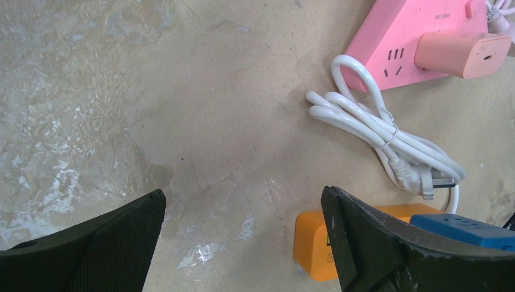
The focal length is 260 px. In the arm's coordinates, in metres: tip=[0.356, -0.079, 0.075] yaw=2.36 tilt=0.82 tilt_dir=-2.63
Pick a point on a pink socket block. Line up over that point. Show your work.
Pink socket block: at (401, 19)
Spot straight below the gripper: (227, 173)
Offset right in the image ~ 0.121 m
Offset up in the image ~ 0.119 m
Image right, in the arm's axes = (cos(yaw), sin(yaw)) = (cos(2.36), sin(2.36)) = (-0.710, 0.704)
Image up, in the arm's axes = (-sin(yaw), cos(yaw)) = (-0.704, -0.710)
Move = offset right * image right + offset up * image up = 0.121 * (-0.710, 0.704) + 0.119 * (-0.704, -0.710) = (-0.170, 0.001) m
Goal = tip + move = (0.356, -0.079) + (-0.170, 0.001) = (0.186, -0.078) m
Distance to move = sqrt((-0.170)**2 + 0.001**2) = 0.170 m
Already lined up (within 0.02 m)? 0.170 >= 0.02, so no
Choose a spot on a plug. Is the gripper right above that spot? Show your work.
Plug: at (466, 55)
Spot straight below the gripper: (227, 173)
Offset right in the image ~ 0.151 m
Offset up in the image ~ 0.088 m
Image right, in the arm's axes = (cos(yaw), sin(yaw)) = (cos(2.36), sin(2.36)) = (-0.710, 0.704)
Image up, in the arm's axes = (-sin(yaw), cos(yaw)) = (-0.704, -0.710)
Move = offset right * image right + offset up * image up = 0.151 * (-0.710, 0.704) + 0.088 * (-0.704, -0.710) = (-0.169, 0.044) m
Goal = tip + move = (0.356, -0.079) + (-0.169, 0.044) = (0.187, -0.035) m
Distance to move = sqrt((-0.169)**2 + 0.044**2) = 0.175 m
Lined up (within 0.02 m)? 0.175 >= 0.02, so no
